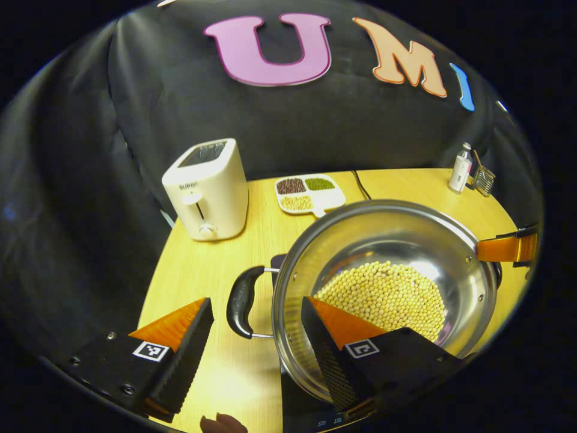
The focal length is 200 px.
Estimate the distance between the camera and the surface at (241, 241). A rough figure will do.

35 cm

Estimate the distance between the camera and the pot near (386, 282). A rough figure will do.

19 cm

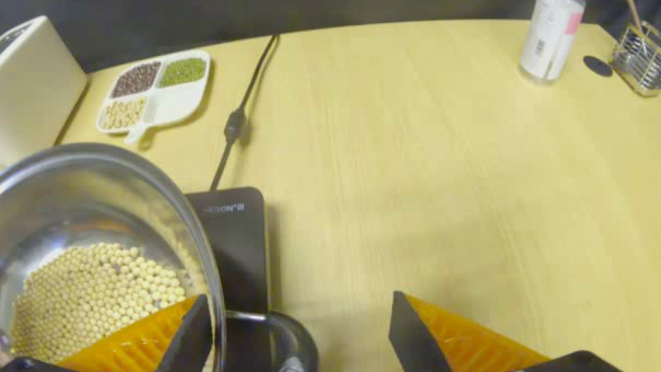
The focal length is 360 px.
Estimate the distance between the camera and the surface at (228, 349). A rough figure will do.

19 cm

Estimate the distance between the camera and the induction cooktop near (237, 250). A rough figure will do.

23 cm

